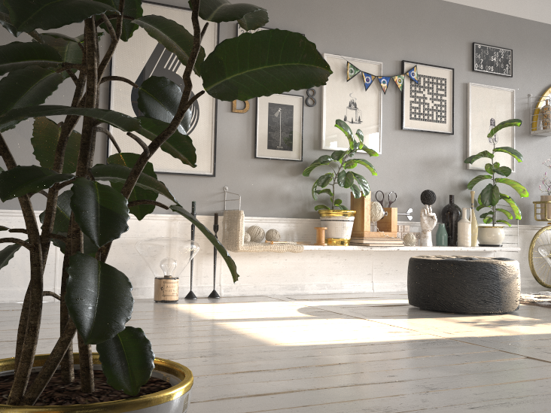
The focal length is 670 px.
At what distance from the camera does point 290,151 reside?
17.2 ft

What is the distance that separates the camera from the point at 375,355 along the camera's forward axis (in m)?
2.76

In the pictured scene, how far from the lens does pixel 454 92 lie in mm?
6060

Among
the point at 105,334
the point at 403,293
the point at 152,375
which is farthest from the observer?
the point at 403,293

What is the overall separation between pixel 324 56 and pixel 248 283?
194cm

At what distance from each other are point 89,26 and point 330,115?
454 centimetres

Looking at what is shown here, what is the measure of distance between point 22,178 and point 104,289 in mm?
182

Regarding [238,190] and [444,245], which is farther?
[444,245]

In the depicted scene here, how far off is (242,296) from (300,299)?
468 mm

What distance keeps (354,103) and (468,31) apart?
4.96ft

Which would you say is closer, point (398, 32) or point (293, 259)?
point (293, 259)

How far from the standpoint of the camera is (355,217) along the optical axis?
5.37 metres

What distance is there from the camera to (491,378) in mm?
2387

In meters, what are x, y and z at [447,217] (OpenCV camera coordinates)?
(1.50, 0.10, 5.81)

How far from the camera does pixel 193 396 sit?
203 cm

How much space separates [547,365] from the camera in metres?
2.62

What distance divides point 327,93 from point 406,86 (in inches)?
32.5

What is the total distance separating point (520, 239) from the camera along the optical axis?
639 cm

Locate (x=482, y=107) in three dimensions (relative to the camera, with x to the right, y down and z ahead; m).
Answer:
(1.93, -0.93, 6.19)

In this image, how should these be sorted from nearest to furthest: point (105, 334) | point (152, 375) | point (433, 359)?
point (105, 334) < point (152, 375) < point (433, 359)

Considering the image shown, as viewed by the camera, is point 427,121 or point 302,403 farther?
point 427,121

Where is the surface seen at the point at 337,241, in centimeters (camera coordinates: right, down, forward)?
(48, 27, 512)

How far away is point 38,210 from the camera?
4.40m
